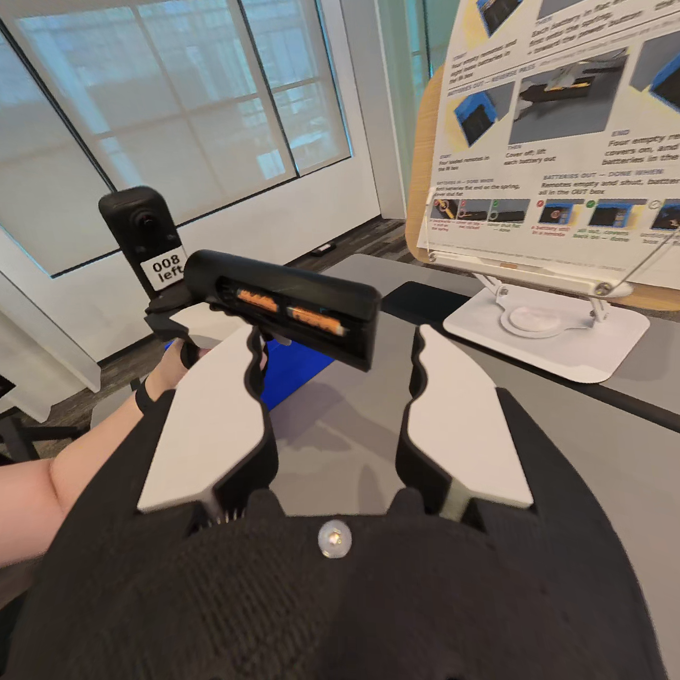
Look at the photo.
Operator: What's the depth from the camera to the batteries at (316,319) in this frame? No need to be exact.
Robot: The estimated depth of the batteries at (316,319) from the camera is 15cm.
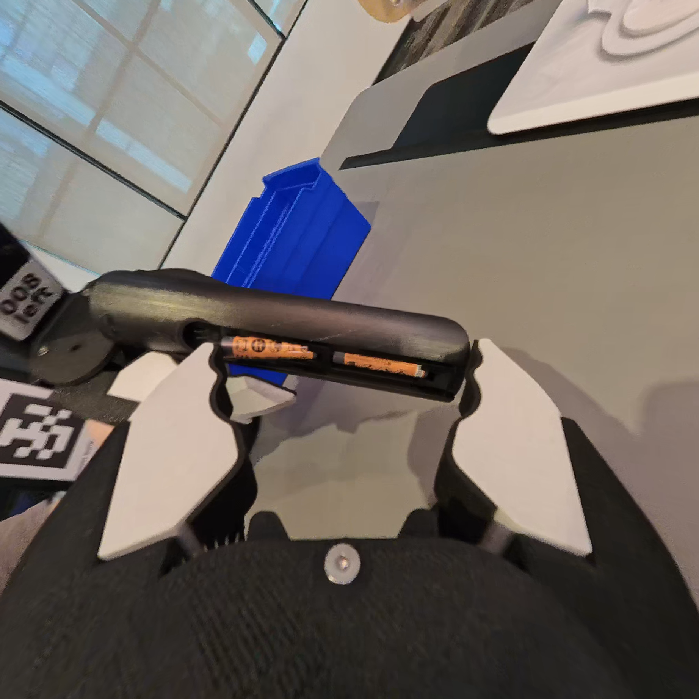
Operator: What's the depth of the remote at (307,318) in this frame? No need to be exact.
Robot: The estimated depth of the remote at (307,318) from the camera is 13cm.
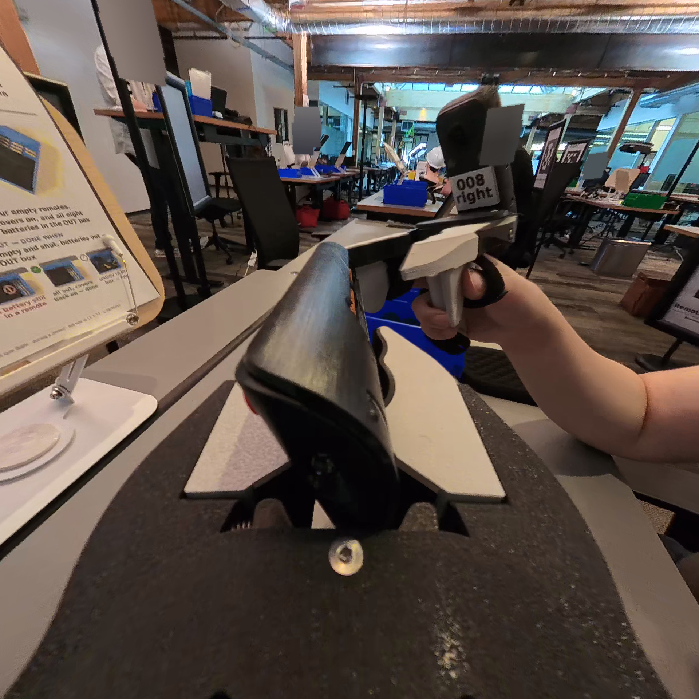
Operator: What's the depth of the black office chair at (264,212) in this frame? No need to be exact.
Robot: The estimated depth of the black office chair at (264,212) from the camera is 138cm.
